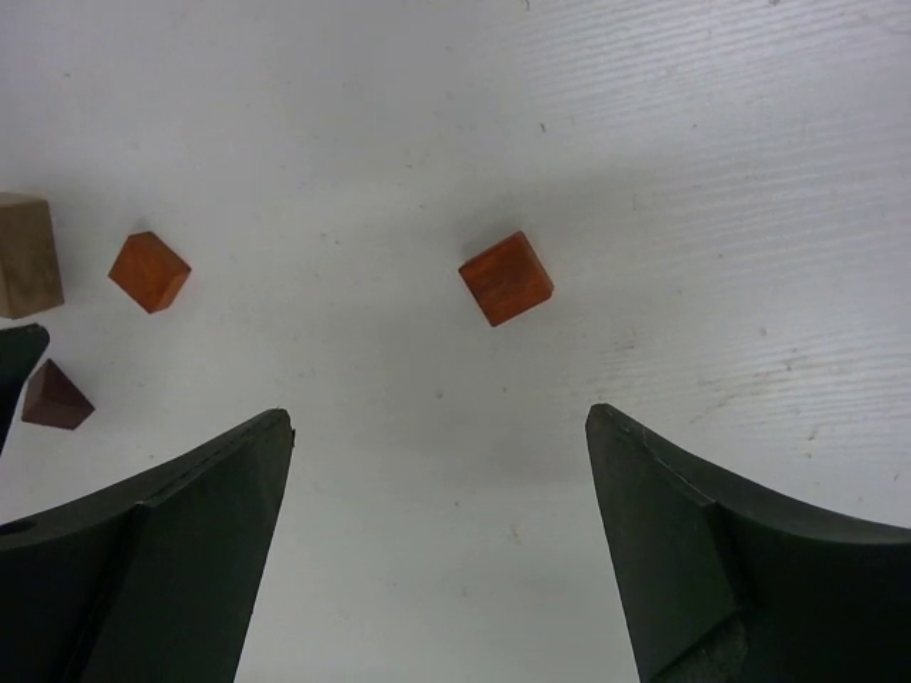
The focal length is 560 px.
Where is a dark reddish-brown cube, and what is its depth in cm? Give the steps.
Pixel: (507, 281)
Endpoints: (475, 298), (538, 262)
Apparent span = sqrt((538 - 475)^2 + (298 - 262)^2) = 73 px
Physical span: about 3.0 cm
Distance from the camera = focal length * physical span / apparent span = 560 * 3.0 / 73 = 23.0 cm
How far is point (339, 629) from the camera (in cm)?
35.7
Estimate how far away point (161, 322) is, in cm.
30.4
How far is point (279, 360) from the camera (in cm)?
29.4
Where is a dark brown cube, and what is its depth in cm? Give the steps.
Pixel: (30, 271)
Endpoints: (32, 197), (32, 313)
Apparent span = 313 - 197 = 116 px
Physical span: about 6.1 cm
Distance from the camera = focal length * physical span / apparent span = 560 * 6.1 / 116 = 29.4 cm
